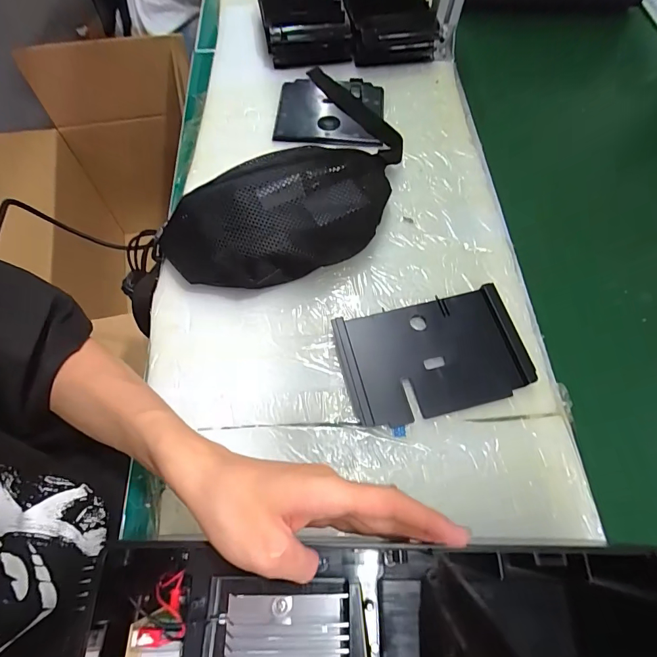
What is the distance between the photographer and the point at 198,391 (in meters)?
0.413

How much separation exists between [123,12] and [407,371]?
1.122m

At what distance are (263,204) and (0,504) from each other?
1.086 ft

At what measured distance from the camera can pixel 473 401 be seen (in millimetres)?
400

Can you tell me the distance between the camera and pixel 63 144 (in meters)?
1.064

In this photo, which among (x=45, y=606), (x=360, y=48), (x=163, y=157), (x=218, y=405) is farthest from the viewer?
(x=163, y=157)

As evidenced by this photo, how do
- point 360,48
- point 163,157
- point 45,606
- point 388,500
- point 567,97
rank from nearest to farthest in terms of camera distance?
point 388,500 < point 45,606 < point 360,48 < point 567,97 < point 163,157

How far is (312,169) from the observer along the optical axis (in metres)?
0.423

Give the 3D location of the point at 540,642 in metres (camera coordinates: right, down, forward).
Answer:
(0.168, 0.249, 0.312)

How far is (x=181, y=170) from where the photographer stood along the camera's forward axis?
549 millimetres

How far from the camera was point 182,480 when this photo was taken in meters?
0.227

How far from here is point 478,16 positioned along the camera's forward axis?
66.1 cm

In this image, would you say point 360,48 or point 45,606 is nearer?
point 45,606

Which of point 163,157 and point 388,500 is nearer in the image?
point 388,500

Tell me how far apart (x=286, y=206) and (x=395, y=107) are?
30.5cm

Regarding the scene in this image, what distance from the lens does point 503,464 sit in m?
0.372

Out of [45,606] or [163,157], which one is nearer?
[45,606]

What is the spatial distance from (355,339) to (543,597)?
274 millimetres

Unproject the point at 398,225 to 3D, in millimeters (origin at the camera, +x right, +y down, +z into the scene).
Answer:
(89, -131, 501)

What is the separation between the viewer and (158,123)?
3.627ft

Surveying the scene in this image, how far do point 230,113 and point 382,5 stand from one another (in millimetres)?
268

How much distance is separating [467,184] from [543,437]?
334mm

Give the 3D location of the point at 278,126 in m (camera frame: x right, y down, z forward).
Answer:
(-0.072, -0.291, 0.568)
